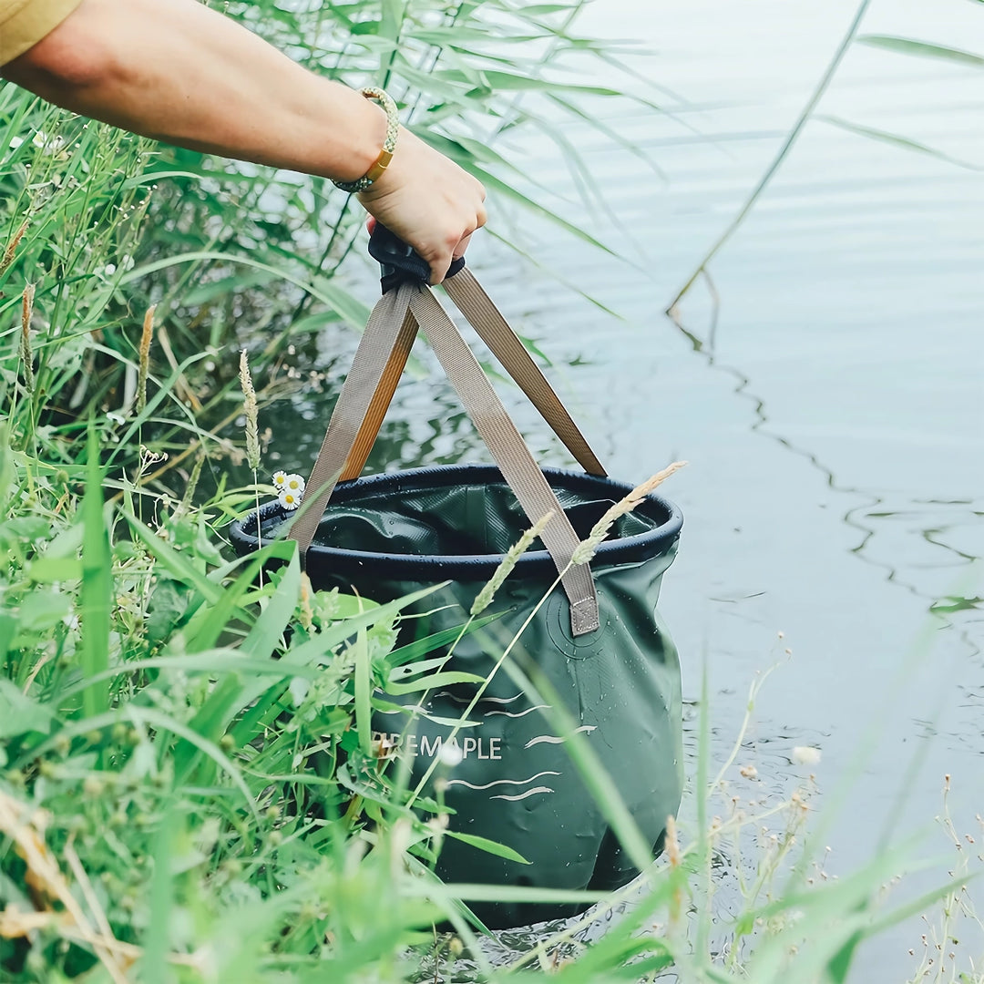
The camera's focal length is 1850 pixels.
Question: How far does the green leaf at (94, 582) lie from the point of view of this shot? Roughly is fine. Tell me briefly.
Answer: Estimated at 1.0 m.

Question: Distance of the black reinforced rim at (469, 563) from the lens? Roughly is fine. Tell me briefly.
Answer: Estimated at 1.2 m.

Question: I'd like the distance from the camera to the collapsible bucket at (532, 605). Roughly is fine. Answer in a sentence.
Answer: That's 1.3 m.

